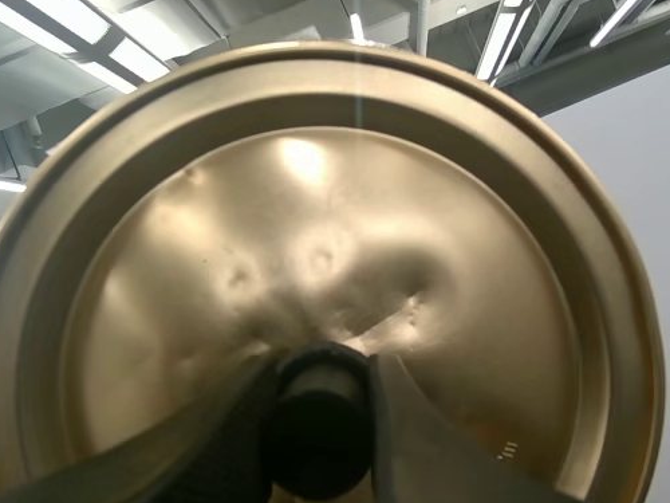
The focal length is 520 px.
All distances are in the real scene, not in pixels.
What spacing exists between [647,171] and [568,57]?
411.8 cm

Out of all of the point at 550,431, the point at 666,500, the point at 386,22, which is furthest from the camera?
the point at 386,22

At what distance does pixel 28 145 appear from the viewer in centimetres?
354.1

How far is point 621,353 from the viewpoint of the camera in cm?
13.8

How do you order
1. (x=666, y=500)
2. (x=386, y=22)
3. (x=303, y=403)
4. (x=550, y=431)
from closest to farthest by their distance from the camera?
(x=303, y=403) < (x=550, y=431) < (x=666, y=500) < (x=386, y=22)

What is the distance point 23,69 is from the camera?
287.7 centimetres

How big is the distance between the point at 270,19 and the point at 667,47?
3144mm

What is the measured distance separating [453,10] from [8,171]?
3116 mm

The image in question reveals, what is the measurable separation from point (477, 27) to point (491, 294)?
441.1cm

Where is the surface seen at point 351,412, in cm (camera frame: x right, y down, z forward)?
(0.4, 3.5, 11.2)

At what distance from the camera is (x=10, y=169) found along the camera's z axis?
3.531m

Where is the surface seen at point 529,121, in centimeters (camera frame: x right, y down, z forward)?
(5.5, -3.6, 14.1)

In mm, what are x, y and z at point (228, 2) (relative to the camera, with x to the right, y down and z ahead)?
(-556, -1311, 2757)

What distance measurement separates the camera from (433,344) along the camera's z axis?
14.5 centimetres

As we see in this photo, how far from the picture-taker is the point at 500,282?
14.6cm

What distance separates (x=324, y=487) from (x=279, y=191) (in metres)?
0.078

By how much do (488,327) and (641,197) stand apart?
0.477m

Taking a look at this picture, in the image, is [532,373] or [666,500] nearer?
[532,373]

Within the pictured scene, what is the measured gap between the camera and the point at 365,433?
0.369 ft

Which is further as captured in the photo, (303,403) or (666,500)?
(666,500)

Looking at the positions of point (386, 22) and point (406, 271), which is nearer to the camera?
point (406, 271)

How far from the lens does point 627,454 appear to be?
13.8 centimetres

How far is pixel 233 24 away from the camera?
2.950 m
